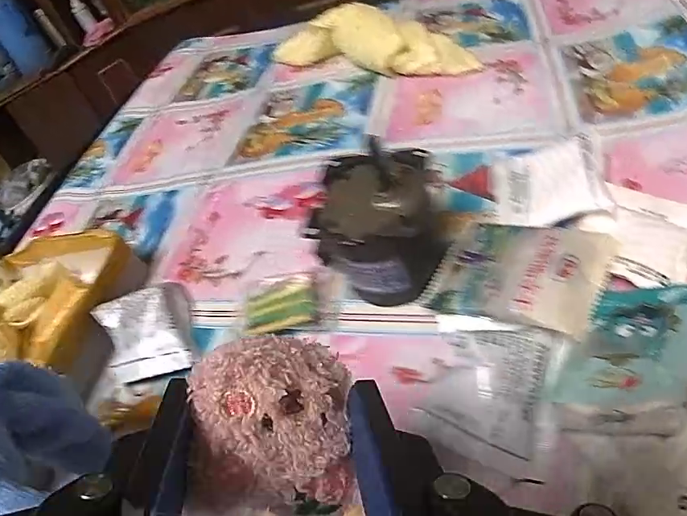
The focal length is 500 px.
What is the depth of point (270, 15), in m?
1.268
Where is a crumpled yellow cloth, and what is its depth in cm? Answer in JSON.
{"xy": [384, 42], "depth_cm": 39.9}
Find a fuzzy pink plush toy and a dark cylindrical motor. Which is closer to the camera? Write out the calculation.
Fuzzy pink plush toy: pixel (271, 428), depth ≈ 10.9 cm
Dark cylindrical motor: pixel (380, 235), depth ≈ 22.0 cm
Compare the depths: 10.9 < 22.0
Closer to the camera: fuzzy pink plush toy
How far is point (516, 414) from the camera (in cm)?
18.1
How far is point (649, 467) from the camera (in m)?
0.128
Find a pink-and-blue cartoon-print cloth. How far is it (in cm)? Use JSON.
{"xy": [681, 106], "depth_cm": 23.4}
